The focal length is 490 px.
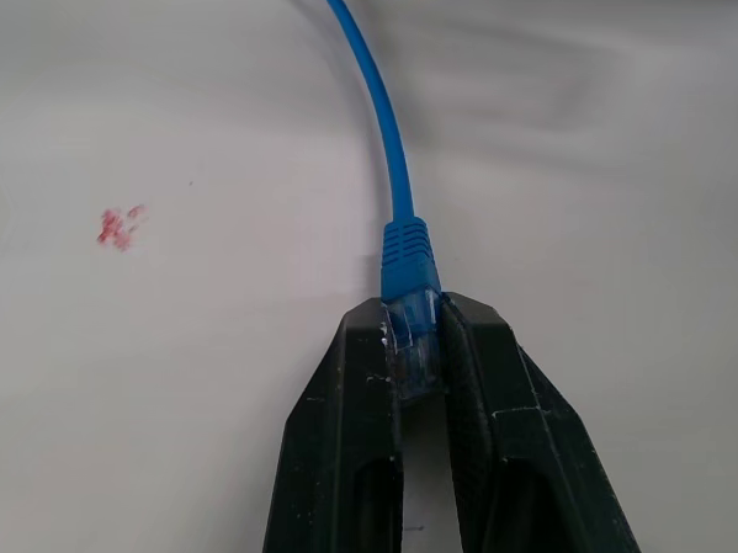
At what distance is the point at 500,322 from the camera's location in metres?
0.08

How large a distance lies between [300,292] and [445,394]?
39 millimetres

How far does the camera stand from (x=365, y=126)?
136mm

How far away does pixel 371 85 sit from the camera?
0.433ft

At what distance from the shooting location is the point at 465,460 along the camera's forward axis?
7.2cm

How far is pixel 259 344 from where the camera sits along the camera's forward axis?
0.10 metres

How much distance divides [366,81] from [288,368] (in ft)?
0.27

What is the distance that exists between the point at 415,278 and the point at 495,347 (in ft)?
0.09

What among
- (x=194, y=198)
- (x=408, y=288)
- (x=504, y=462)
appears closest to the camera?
(x=504, y=462)

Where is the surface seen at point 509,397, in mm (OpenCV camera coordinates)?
(19, 17, 67)

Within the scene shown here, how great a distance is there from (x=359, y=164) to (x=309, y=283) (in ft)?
0.13

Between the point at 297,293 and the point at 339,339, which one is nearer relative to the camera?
the point at 339,339

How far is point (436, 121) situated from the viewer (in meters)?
0.14

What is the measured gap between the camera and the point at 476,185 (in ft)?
0.42

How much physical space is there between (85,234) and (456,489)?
101 millimetres

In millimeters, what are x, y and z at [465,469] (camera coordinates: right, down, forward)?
(14, 29, 72)

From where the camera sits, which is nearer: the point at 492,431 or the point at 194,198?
the point at 492,431

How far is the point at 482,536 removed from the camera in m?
0.07

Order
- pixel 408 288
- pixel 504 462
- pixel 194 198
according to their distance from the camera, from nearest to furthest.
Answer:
1. pixel 504 462
2. pixel 408 288
3. pixel 194 198

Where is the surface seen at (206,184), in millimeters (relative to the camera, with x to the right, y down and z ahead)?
(-42, -24, 126)

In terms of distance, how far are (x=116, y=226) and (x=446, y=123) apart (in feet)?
0.30

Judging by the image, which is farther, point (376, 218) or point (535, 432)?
point (376, 218)

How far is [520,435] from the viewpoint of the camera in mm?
62
